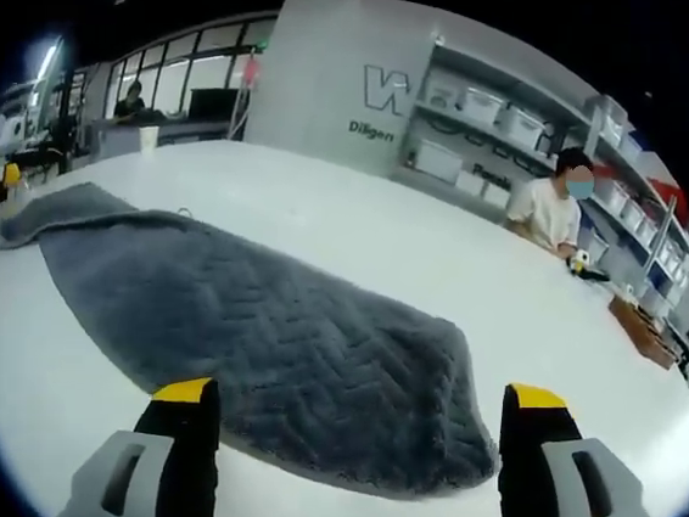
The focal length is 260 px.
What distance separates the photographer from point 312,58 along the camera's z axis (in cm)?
206.7

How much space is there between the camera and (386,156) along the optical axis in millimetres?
2417

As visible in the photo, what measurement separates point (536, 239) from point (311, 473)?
159.4 centimetres

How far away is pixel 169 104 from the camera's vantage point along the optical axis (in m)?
3.089

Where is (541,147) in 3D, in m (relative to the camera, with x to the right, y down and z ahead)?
(1.991, -1.167, 1.888)

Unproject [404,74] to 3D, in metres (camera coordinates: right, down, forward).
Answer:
(0.572, -1.822, 2.019)

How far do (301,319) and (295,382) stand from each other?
0.056 m

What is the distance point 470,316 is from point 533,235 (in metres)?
1.339

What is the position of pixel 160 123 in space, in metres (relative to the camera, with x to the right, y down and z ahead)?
(-1.698, -1.258, 1.671)

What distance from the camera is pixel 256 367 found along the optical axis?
142 mm

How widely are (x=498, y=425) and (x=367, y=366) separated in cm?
12.2

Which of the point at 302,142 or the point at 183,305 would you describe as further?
the point at 302,142

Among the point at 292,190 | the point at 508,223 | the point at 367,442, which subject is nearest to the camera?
the point at 367,442

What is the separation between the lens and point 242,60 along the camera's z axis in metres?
2.663

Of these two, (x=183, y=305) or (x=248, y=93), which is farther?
(x=248, y=93)

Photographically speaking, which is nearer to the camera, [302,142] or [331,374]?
[331,374]

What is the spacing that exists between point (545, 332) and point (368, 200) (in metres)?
0.455

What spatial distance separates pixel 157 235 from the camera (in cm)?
23.1

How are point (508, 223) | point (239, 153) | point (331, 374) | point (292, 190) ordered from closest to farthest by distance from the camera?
point (331, 374) < point (292, 190) < point (239, 153) < point (508, 223)

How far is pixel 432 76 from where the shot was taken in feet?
6.271

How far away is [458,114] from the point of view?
5.020 ft

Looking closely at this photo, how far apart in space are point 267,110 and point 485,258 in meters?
2.719

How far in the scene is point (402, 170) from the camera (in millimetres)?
1941
